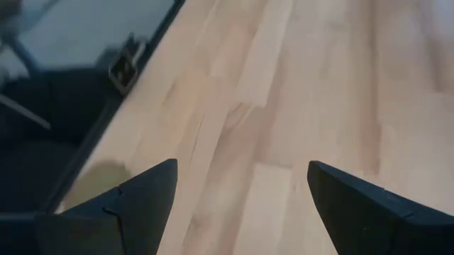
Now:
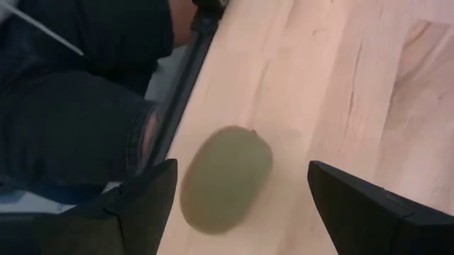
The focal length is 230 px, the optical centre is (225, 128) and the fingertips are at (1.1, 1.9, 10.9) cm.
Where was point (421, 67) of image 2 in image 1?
[235, 127]
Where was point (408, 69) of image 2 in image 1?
[228, 127]
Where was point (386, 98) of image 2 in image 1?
[215, 142]
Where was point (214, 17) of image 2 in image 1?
[117, 100]
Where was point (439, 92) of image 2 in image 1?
[243, 139]
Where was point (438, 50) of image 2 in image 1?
[245, 117]
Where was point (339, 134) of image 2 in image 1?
[185, 164]
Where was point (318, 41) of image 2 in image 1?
[180, 112]
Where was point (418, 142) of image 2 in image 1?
[230, 168]
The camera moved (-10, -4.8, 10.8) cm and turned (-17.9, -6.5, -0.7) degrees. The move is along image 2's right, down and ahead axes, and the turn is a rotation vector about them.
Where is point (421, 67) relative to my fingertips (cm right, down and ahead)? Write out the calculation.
In image 1: (235, 127)
Lens distortion: small
Without the rotation = (235, 127) rotated by (17.9, 6.5, 0.7) degrees = (263, 52)
Disparity in x = 263 - 421 = -158 px
Pixels from centre = 263 - 225 = 38 px
Depth = (focal length · move right - pixels from centre · move ahead) / disparity = (230 · (-10) - 38 · 10.8) / (-158) = (-2300 - 410.4) / (-158) = -2710.4 / (-158) = 17.2 cm
Right of the camera = (x - centre x) · depth / focal length = (421 - 225) · 17.2 / 230 = 14.7 cm
Down from the camera = (y - centre y) · depth / focal length = (67 - 128) · 17.2 / 230 = -4.6 cm
From the fingertips = (right, down, depth) - fingertips = (14.7, -4.6, 17.2) - (1.1, 1.9, 10.9) = (13.6, -6.5, 6.3) cm
Is that point where the fingertips would close? no
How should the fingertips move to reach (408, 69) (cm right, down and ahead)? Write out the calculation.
In image 1: (228, 127)
Lens distortion: small
Without the rotation = (228, 127) rotated by (17.9, 6.5, 0.7) degrees = (256, 52)
Disparity in x = 256 - 408 = -152 px
Pixels from centre = 256 - 225 = 31 px
Depth = (focal length · move right - pixels from centre · move ahead) / disparity = (230 · (-10) - 31 · 10.8) / (-152) = (-2300 - 334.8) / (-152) = -2634.8 / (-152) = 17.3 cm
Right of the camera ≈ 13.9 cm
Down from the camera ≈ -4.6 cm
From the fingertips = (right, down, depth) - fingertips = (13.9, -4.6, 17.3) - (1.1, 1.9, 10.9) = (12.8, -6.5, 6.4) cm
Is that point where the fingertips would close? no
